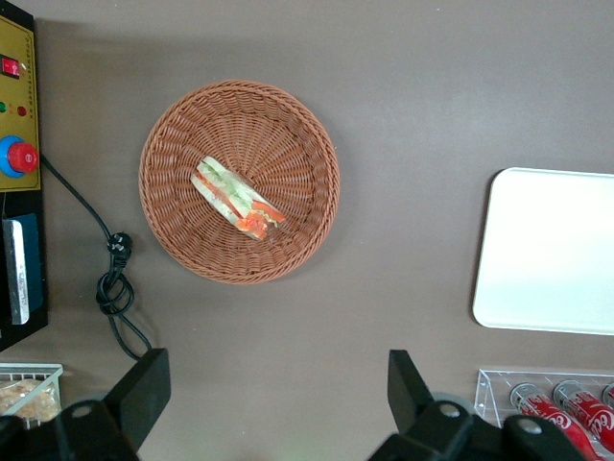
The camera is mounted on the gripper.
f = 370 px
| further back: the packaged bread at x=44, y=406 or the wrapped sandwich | The packaged bread |
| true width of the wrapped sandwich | 0.05 m |
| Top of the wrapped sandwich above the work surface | 0.12 m |
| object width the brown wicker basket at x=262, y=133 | 0.29 m |
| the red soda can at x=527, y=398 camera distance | 0.63 m |
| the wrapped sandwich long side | 0.14 m |
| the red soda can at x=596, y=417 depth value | 0.57 m |
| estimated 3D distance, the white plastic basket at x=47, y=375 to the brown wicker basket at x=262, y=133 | 0.55 m |
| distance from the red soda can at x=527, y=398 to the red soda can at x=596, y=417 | 0.09 m |
